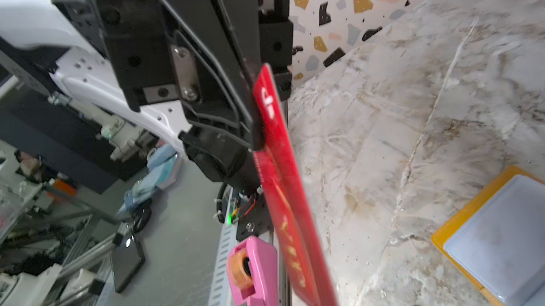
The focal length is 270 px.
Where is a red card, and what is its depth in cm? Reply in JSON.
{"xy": [289, 212], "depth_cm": 10.7}
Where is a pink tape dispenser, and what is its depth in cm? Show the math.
Location: (251, 265)
Opposite edges: (230, 285), (277, 284)
Size in the image = sqrt((277 - 230)^2 + (285 - 284)^2) = 47 px
Actual size ≈ 5.8 cm
Depth = focal length * actual size / size in the image = 270 * 5.8 / 47 = 33.3 cm
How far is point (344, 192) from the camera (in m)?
0.370
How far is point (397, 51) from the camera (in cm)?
49.0
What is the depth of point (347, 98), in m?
0.495
